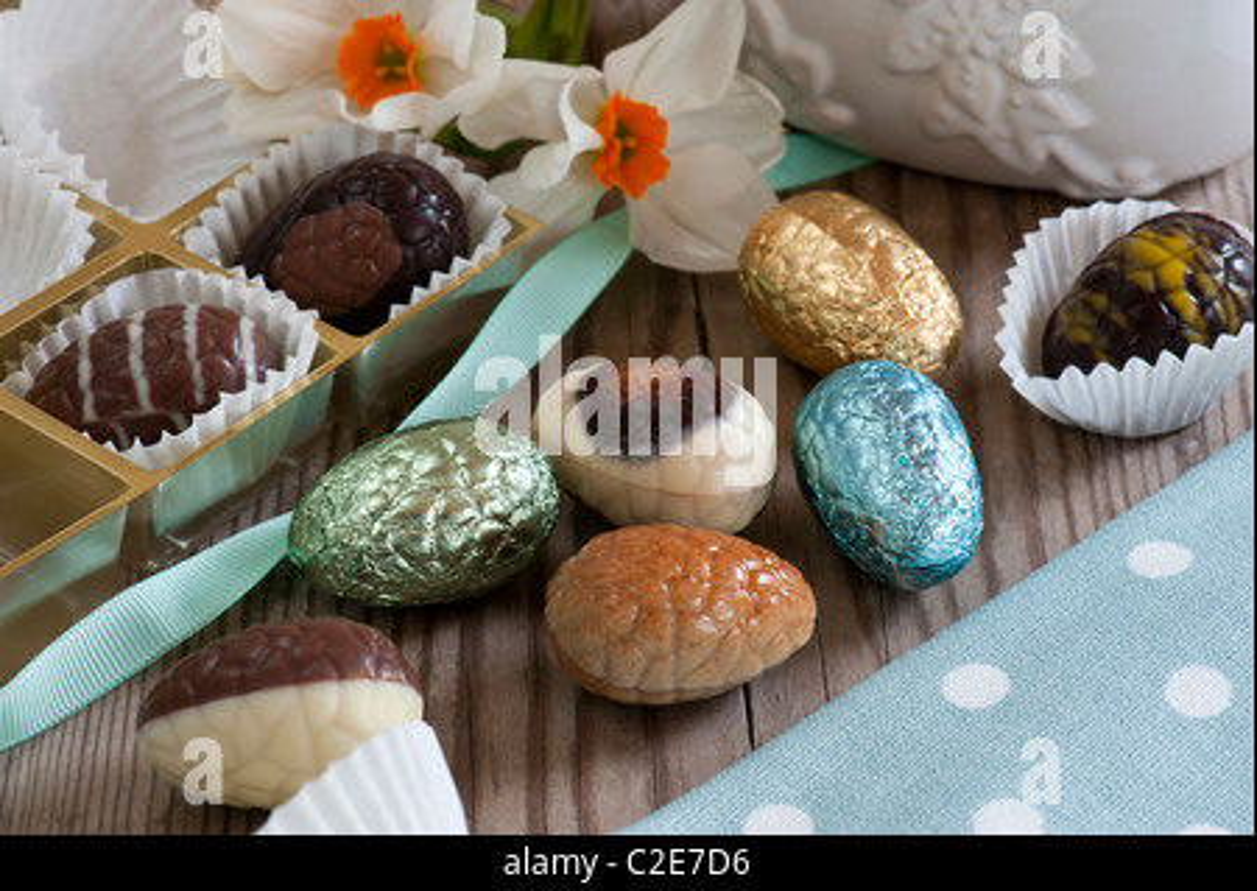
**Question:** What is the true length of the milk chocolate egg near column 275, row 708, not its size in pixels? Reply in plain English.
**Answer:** Roughly 3.7 centimetres at its longest.

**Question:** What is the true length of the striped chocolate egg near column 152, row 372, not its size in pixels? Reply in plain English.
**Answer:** Roughly 3.6 centimetres at its longest.

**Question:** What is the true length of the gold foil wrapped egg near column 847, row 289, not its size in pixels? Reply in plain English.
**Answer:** Roughly 3.7 centimetres at its longest.

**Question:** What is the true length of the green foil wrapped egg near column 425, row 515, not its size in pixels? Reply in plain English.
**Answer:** Roughly 3.9 centimetres at its longest.

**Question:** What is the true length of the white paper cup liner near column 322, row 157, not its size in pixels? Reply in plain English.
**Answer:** Roughly 4.6 centimetres at its longest.

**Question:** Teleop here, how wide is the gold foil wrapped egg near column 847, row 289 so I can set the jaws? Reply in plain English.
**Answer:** 2.6 centimetres wide.

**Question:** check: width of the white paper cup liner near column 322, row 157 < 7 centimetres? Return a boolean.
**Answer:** True

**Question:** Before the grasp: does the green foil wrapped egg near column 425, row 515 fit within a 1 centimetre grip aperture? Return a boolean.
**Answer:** False

